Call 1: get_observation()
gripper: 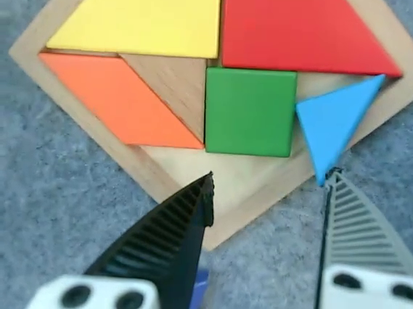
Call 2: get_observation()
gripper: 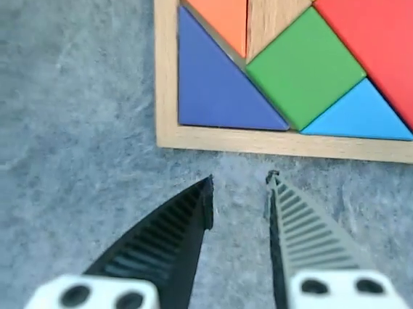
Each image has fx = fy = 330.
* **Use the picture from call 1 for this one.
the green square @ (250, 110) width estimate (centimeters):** 3.6
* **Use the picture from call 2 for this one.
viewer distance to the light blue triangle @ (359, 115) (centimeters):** 13.5
